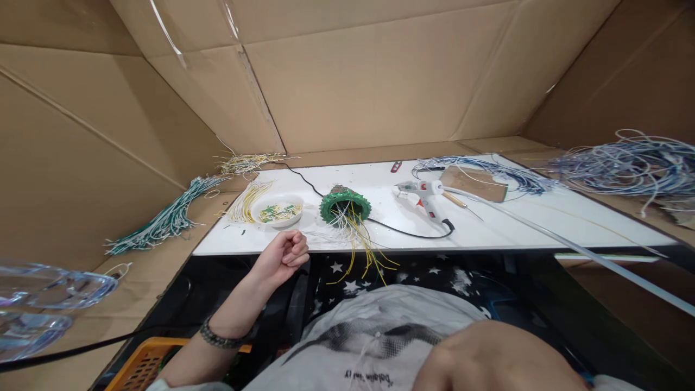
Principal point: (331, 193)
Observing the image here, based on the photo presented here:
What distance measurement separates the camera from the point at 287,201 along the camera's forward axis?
42.4cm

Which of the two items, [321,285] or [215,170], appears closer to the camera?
[321,285]

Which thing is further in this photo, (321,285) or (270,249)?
(321,285)

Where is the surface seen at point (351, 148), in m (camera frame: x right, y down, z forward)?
(0.089, -0.266, 0.755)

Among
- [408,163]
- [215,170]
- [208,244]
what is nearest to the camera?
[208,244]

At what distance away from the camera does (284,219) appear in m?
0.369

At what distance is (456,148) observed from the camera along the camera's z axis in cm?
63.7

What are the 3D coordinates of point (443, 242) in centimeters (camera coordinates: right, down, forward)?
(20.0, 11.7, 30.5)

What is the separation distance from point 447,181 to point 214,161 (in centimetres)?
79.4

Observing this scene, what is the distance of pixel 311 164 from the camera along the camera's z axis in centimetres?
66.3

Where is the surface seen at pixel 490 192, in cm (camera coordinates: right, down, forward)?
(37.1, -0.4, 39.9)

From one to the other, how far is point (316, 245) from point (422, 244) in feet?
0.627

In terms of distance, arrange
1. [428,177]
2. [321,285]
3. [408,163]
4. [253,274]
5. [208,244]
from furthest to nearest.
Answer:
[408,163] > [428,177] > [321,285] > [208,244] > [253,274]

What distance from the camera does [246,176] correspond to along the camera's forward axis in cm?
60.9

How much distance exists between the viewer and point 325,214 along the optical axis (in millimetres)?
336

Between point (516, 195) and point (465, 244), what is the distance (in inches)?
9.10

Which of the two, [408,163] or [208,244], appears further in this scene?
[408,163]

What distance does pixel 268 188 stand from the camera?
52.5 centimetres

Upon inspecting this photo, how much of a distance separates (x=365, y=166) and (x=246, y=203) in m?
0.406

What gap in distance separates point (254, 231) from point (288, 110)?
0.565 metres

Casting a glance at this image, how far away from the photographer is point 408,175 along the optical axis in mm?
514

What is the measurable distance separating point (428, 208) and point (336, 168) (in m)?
0.355

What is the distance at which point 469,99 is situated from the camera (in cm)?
58.2
